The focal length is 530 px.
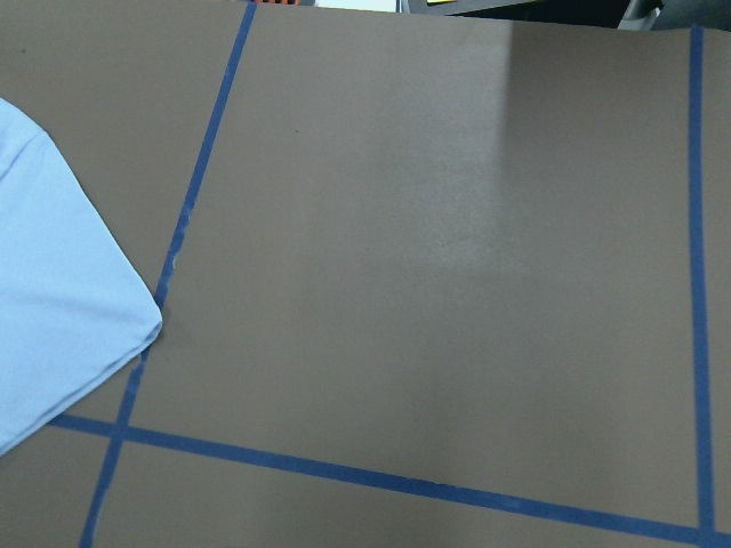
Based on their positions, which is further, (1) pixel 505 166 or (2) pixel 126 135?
(2) pixel 126 135

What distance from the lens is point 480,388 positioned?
1.225ft

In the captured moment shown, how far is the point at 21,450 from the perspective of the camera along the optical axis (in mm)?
386

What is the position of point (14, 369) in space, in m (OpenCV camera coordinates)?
(-0.273, 0.075, 0.407)

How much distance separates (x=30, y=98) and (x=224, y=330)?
12.09 inches

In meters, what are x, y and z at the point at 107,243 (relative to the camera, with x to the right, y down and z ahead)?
(-0.214, -0.023, 0.436)

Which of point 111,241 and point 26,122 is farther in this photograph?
point 26,122

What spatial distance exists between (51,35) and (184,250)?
284 mm

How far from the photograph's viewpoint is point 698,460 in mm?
347

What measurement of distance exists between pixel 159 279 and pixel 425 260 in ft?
0.696

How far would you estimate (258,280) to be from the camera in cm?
41.5

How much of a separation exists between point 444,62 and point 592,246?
20.6 centimetres

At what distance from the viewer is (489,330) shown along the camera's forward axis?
15.22 inches

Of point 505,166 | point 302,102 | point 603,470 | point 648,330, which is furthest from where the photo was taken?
point 302,102

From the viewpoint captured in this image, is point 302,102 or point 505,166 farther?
point 302,102

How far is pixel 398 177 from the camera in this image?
0.435m

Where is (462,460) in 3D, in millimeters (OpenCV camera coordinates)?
(65, 128, 359)

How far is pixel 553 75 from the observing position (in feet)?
1.489

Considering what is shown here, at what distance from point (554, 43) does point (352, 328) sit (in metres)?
0.308

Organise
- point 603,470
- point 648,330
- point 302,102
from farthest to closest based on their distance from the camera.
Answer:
point 302,102 > point 648,330 > point 603,470

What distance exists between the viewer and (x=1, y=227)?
0.450 metres

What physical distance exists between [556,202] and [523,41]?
15.9 cm

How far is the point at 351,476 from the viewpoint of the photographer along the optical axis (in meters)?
0.361
